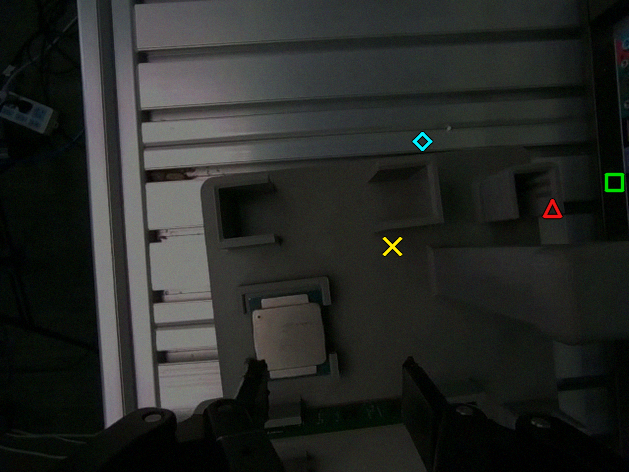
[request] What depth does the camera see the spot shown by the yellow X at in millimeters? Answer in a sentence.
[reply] Along the camera's viewing axis, the spot shown by the yellow X is 252 mm out.
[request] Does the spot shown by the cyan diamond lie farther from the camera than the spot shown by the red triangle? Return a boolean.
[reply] true
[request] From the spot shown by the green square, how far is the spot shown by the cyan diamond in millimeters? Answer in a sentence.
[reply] Measured point to point, the spot shown by the green square and the spot shown by the cyan diamond are 122 mm apart.
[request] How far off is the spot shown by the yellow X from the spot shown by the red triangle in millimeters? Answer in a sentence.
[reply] The distance of the spot shown by the red triangle from the spot shown by the yellow X is about 93 mm.
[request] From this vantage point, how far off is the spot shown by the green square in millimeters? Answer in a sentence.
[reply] In camera coordinates, the spot shown by the green square has a depth of 243 mm.
